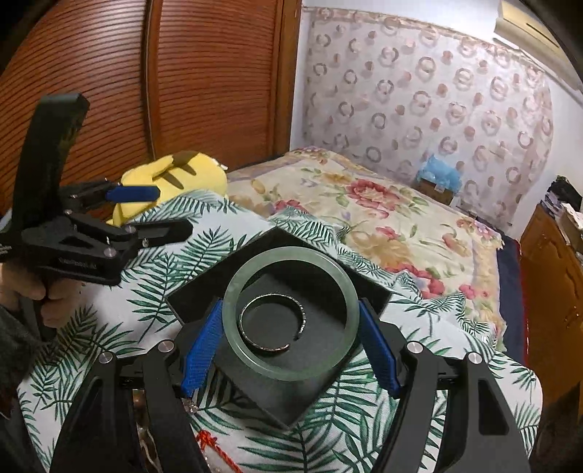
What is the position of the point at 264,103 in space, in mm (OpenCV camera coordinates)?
(-140, -772, 1045)

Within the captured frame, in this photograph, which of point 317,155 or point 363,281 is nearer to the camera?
point 363,281

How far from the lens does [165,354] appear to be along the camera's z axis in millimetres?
65

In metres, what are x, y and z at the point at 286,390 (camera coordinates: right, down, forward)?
(-0.003, 0.109, 0.143)

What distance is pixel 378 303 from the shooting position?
161 mm

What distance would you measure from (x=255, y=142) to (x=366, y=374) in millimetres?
1222

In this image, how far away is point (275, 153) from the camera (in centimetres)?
133.2

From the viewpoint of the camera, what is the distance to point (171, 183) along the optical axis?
1.904ft

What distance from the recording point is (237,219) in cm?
31.4

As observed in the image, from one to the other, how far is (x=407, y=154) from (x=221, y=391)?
2007mm

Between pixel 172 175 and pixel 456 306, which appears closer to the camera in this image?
pixel 456 306

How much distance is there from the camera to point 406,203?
0.987 m

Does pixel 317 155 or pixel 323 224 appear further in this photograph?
pixel 317 155

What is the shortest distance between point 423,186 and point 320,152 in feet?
2.827

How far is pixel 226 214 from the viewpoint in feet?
1.063

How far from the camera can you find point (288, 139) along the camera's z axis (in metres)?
2.083

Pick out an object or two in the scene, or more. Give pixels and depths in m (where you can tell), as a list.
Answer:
- palm-leaf cloth (153, 291): 0.216 m
- pale green jade bangle (290, 314)
- silver cuff bracelet (272, 324)
- open black box (277, 404): 0.133 m

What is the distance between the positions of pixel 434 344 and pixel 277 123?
1342 millimetres
